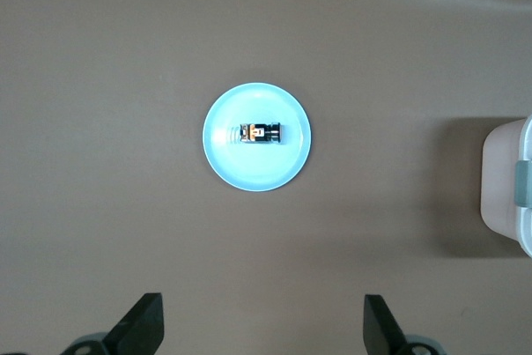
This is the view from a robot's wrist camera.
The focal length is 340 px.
(1) what sideways move puts the gripper in line with the blue plate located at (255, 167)?
Solution: 4.1 cm to the left
